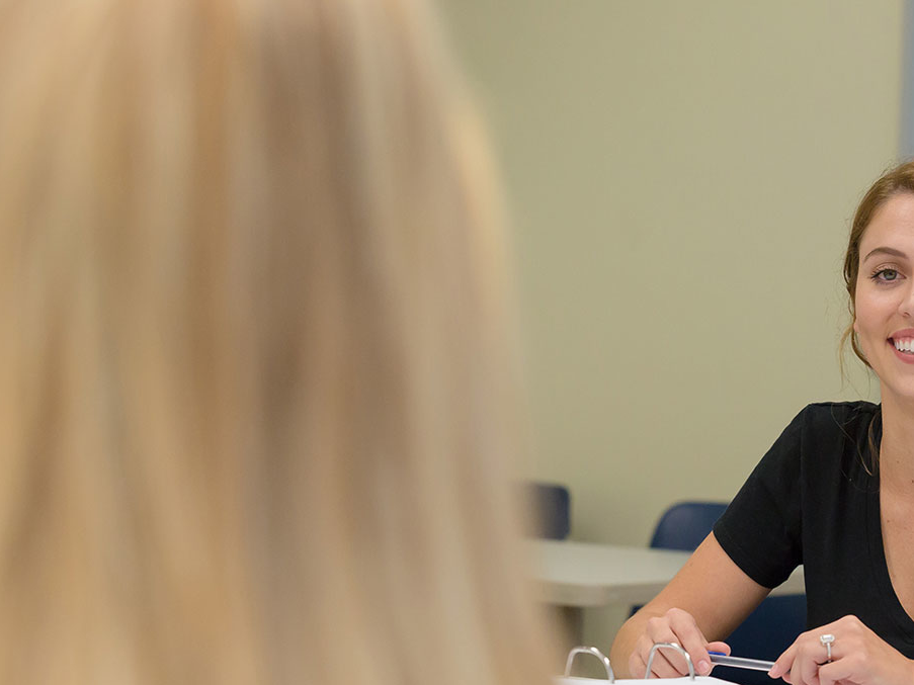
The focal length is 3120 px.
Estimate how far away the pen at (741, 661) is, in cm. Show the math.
Edges: (710, 658), (772, 667)
Real span across the line of sight ≈ 4.8 cm
Span in the image = sqrt((772 - 710)^2 + (667 - 658)^2) = 63 px
Distance from the camera = focal length * real span / span in the image = 3120 * 4.8 / 63 = 237.7 cm
